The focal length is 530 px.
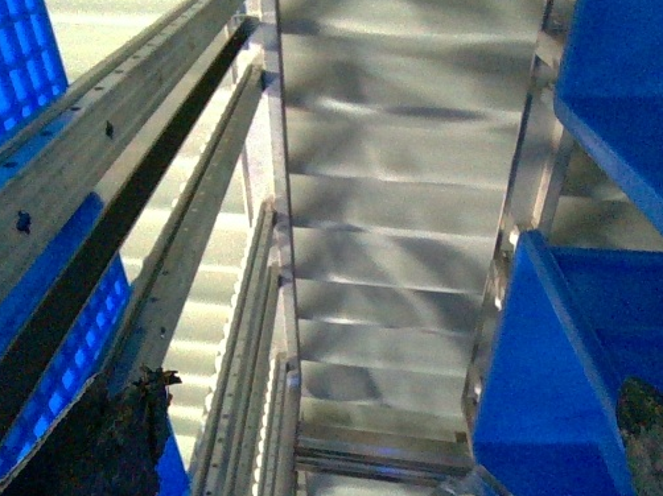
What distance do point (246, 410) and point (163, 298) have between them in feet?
1.43

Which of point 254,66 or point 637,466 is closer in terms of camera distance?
point 637,466

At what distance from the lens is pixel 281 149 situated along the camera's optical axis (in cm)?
118.9

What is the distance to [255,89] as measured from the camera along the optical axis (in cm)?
98.9

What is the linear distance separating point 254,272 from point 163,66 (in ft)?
2.13

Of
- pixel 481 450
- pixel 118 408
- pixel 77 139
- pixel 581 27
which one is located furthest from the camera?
pixel 481 450

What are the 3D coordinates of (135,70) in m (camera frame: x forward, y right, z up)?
(0.390, -0.142, 0.129)

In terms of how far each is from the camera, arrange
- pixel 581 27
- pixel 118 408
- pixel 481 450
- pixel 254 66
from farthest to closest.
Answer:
pixel 254 66
pixel 481 450
pixel 581 27
pixel 118 408

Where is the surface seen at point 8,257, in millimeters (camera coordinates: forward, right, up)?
(235, -143, -4)

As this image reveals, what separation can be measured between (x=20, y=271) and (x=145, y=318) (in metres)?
0.19

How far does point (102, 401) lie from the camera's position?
8.6cm

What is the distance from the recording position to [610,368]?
373mm

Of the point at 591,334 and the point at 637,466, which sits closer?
the point at 637,466

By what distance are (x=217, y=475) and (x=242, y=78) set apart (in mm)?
681

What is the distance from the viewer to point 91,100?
32.5 centimetres

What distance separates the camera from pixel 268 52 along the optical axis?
3.420ft

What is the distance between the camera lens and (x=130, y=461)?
8.3 cm

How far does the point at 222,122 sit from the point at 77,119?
1.613 ft

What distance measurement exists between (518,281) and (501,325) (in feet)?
0.23

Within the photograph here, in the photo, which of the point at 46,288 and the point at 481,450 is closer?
the point at 46,288

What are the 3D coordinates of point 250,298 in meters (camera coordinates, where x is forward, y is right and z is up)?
(0.967, -0.149, -0.094)

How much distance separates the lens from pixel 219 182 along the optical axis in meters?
0.67

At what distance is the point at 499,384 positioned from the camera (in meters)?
0.67
